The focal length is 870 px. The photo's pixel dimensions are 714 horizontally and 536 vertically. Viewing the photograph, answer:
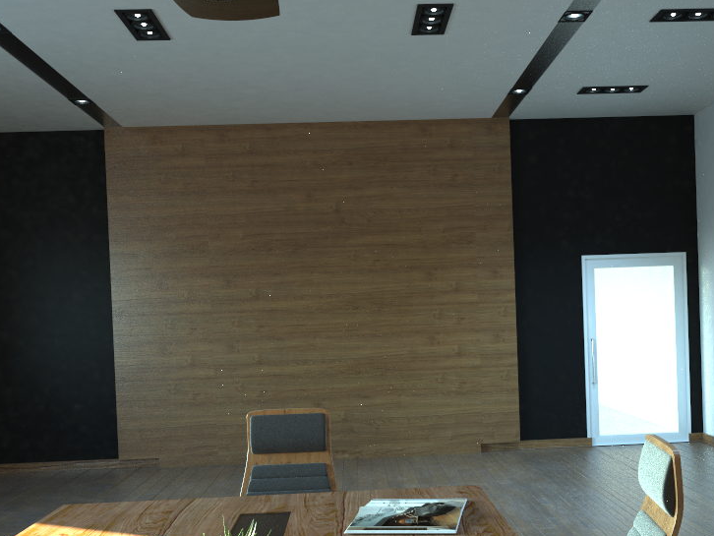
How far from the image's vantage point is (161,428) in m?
9.53

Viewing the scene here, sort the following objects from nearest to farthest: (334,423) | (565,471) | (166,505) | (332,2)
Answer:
1. (166,505)
2. (332,2)
3. (565,471)
4. (334,423)

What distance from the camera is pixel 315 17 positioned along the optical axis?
6425 millimetres

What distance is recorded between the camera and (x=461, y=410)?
9.57 meters

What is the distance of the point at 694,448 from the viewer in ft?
30.0

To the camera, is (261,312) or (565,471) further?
(261,312)

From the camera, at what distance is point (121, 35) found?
6736mm

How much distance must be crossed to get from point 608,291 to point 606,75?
2676 mm

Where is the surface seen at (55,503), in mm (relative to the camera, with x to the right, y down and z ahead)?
(-2690, 2099, 7768)

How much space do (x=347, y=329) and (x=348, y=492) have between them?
19.4 ft

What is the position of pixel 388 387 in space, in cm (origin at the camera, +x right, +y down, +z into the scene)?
(35, 133, 957)

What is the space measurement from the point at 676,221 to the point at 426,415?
11.8ft

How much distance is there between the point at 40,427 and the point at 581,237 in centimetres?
636

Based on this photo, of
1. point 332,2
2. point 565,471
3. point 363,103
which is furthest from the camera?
point 363,103

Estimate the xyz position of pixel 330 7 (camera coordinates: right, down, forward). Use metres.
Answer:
(-0.18, -1.80, 6.23)

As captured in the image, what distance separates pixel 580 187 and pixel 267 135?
353 centimetres

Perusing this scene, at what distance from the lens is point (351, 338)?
9601 mm

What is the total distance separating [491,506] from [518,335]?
657 centimetres

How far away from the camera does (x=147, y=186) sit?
968 centimetres

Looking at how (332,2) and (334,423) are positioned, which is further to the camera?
(334,423)

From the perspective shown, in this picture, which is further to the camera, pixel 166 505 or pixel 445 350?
pixel 445 350

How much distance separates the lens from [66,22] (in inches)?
252

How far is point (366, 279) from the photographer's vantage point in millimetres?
9640
